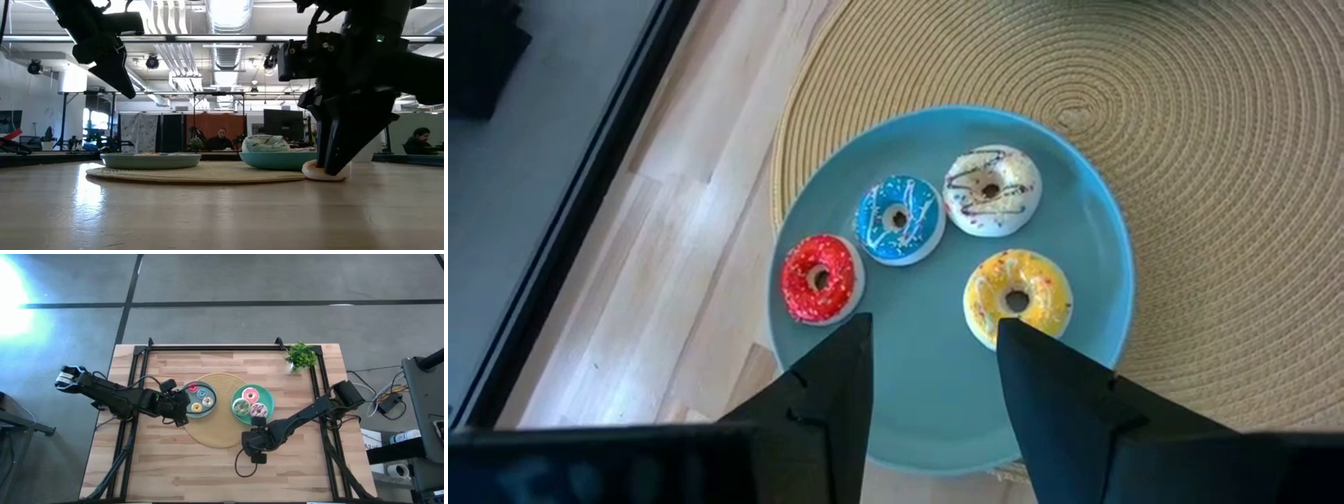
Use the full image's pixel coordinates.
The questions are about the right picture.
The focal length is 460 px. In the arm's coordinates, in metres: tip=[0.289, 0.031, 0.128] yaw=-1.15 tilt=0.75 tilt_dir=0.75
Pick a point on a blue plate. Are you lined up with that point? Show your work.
Blue plate: pixel (1092, 224)
Going straight down, the gripper lands at: (996, 379)
Offset right in the picture ≈ 0.053 m
Offset up in the picture ≈ 0.070 m
Picture right, in the arm's axes = (cos(yaw), sin(yaw)) = (cos(-1.15), sin(-1.15)) = (0.408, -0.913)
Picture up, in the arm's axes = (-sin(yaw), cos(yaw)) = (0.913, 0.408)
Move = offset right × picture right + offset up × picture up = 0.053 × (0.408, -0.913) + 0.070 × (0.913, 0.408) = (0.086, -0.020) m
Target = tip + move = (0.289, 0.031) + (0.086, -0.020) = (0.375, 0.011) m
Distance to move = √(0.086² + (-0.020)²) = 0.088 m
Lined up (within 0.02 m)? 0.088 ≥ 0.02, so no
